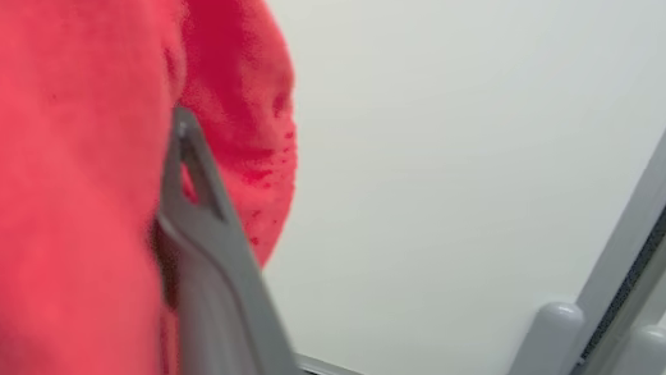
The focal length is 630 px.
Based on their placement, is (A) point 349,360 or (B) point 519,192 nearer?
(B) point 519,192

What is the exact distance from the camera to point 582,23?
55.2cm

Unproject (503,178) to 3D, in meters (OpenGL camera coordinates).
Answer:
(0.146, 0.011, -0.625)

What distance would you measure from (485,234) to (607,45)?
20.1 cm

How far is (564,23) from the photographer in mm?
554

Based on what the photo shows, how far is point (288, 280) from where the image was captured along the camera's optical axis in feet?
2.305

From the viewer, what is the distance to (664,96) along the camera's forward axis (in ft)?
1.898

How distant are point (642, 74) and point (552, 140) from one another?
0.084 meters

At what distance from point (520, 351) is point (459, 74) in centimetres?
30.0

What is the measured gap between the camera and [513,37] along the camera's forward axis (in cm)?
56.1

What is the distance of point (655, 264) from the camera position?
2.164 feet

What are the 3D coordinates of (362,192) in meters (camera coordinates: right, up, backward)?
(0.025, -0.004, -0.644)

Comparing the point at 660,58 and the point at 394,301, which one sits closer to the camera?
the point at 660,58

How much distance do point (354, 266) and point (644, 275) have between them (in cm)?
25.5

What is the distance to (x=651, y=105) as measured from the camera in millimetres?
584

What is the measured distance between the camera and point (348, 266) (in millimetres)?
688

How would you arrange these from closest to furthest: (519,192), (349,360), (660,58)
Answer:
(660,58), (519,192), (349,360)

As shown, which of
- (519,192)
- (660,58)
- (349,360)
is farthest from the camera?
(349,360)

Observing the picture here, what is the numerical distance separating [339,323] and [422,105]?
0.264 meters

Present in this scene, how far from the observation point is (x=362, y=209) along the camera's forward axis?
0.653m

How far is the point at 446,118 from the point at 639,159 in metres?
0.157

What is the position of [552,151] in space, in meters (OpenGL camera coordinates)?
(0.183, 0.034, -0.609)

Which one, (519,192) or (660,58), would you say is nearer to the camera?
(660,58)
